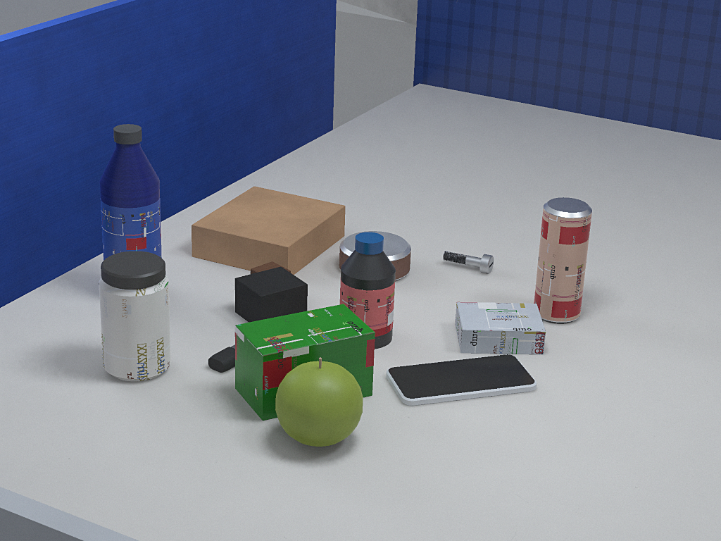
Is the surface at (198,44) or is the bottle seen at (370,286) the farther one from the camera? Use a full sentence.

Between the surface at (198,44) and the bottle seen at (370,286), the greater distance from the camera belongs to the surface at (198,44).

Which is the far one, the surface at (535,237) or the box seen at (270,294)? Use a full sentence.

For the surface at (535,237) versus the box seen at (270,294), the deeper object is the surface at (535,237).

What's the length of the vector from the surface at (652,445) to the box seen at (270,294) in m? Use a full sentence.

The distance from the surface at (652,445) to the box seen at (270,294) is 0.44 metres.

Which would the camera see as farther away: the plug seen at (223,360) or the surface at (172,124)? Use a full sentence.

Comparing how far the plug seen at (223,360) and the surface at (172,124) are from the camera, the farther is the surface at (172,124).

how far past the surface at (652,445) is the surface at (613,153), depth-wise
I need it in m. Use a full sentence.

Depth-wise, the surface at (613,153) exceeds the surface at (652,445) by 0.75 metres.

Please report the distance between the lens and the surface at (536,245). I need it in m. Use a full sentence.

The distance between the lens and the surface at (536,245) is 1.70 metres.

Tell me how far it is between the plug seen at (223,360) and the bottle seen at (370,286). I need it in m. Use a full sentence.

The real-world distance between the plug seen at (223,360) and the bottle seen at (370,286) is approximately 0.17 metres.

What's the camera's distance to the surface at (616,387) in m? Use a full sentence.

The depth of the surface at (616,387) is 1.38 metres.

